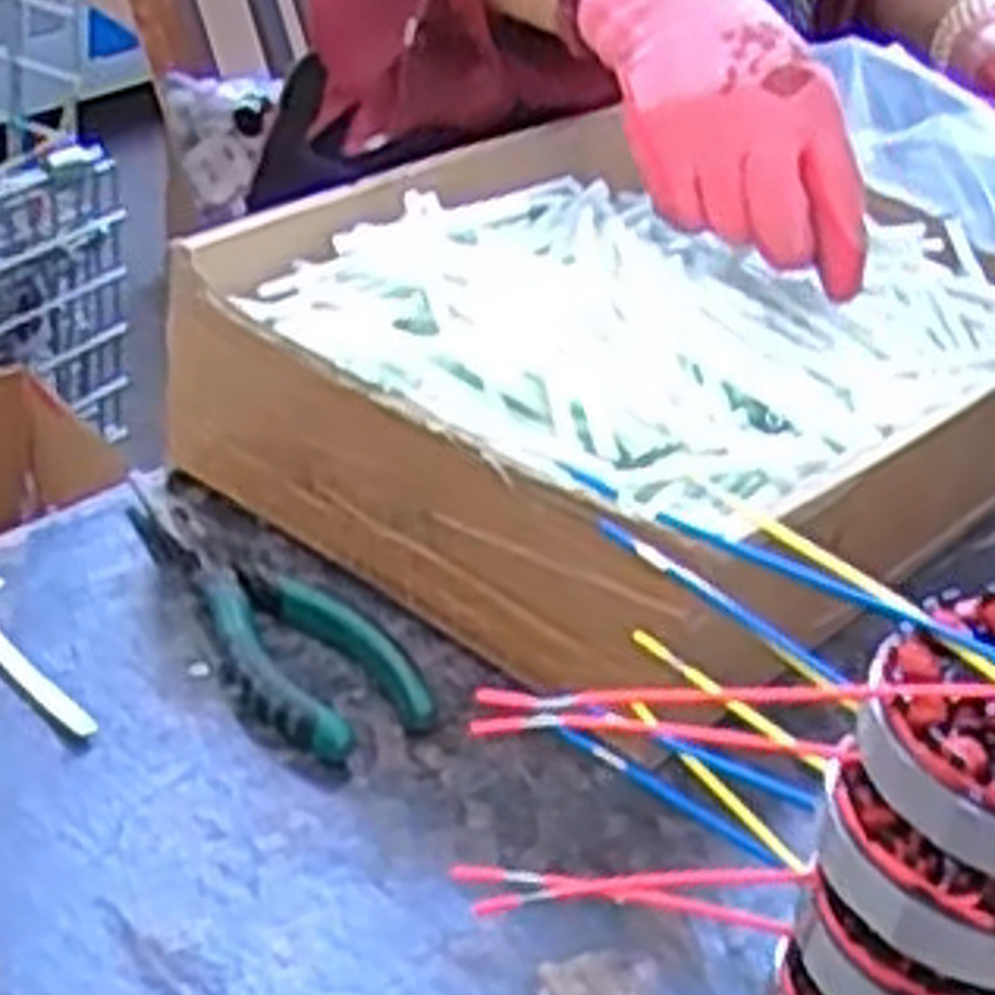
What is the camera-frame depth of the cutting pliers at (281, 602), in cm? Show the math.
Opposite edges: (127, 510), (435, 724)
Actual span across the line of sight ≈ 12.8 cm
Apparent span = √((435 - 127)² + (724 - 510)²) = 375 px
Focal length ≈ 1820 px
Distance = focal length × actual span / apparent span = 1820 × 12.8 / 375 = 62.1 cm
